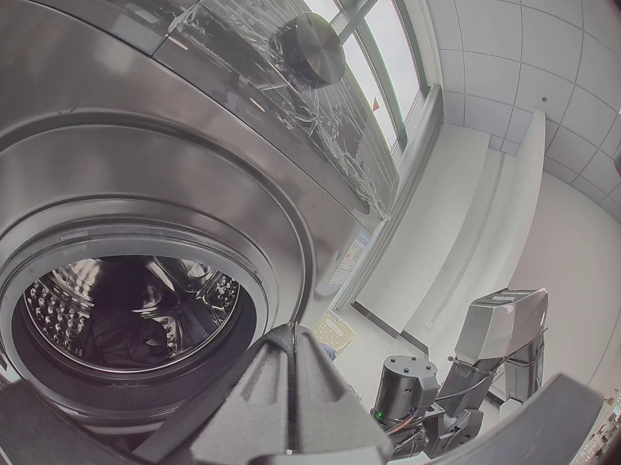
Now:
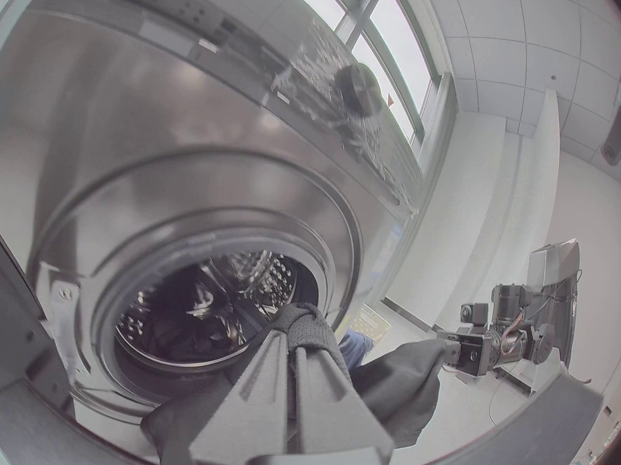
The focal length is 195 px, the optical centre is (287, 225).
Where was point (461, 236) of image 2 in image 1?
[435, 246]
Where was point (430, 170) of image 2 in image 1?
[409, 178]
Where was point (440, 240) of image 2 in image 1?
[413, 248]
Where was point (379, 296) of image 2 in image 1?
[349, 300]
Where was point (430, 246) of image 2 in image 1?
[403, 254]
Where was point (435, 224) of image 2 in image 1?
[409, 232]
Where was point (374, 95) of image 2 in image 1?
[335, 62]
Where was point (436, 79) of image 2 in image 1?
[425, 89]
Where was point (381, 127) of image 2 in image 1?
[345, 106]
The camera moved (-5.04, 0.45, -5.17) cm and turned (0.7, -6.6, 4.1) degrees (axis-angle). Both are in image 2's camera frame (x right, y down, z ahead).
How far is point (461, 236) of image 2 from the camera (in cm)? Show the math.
Same point in image 1: (435, 246)
Lens distortion: too large to triangulate
Depth by eye ≈ 167.2 cm
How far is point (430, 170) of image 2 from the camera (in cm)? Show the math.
Same point in image 1: (409, 178)
Lens distortion: too large to triangulate
Depth by eye ≈ 166.4 cm
